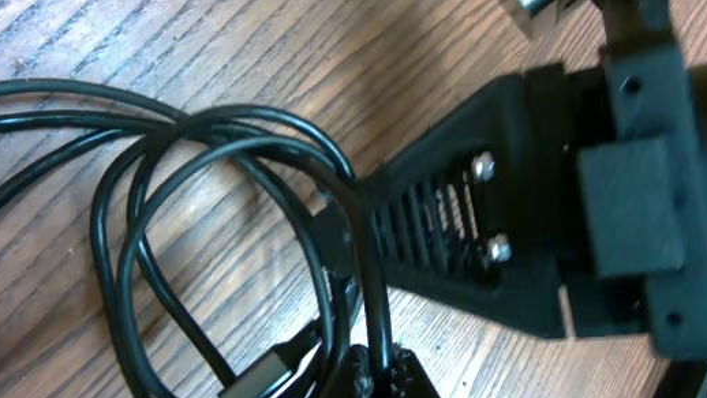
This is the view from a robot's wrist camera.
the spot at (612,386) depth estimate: 31.1 centimetres
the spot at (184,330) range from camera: 16.3 centimetres
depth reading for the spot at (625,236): 8.2 centimetres
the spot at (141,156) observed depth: 16.0 centimetres
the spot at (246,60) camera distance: 17.9 centimetres
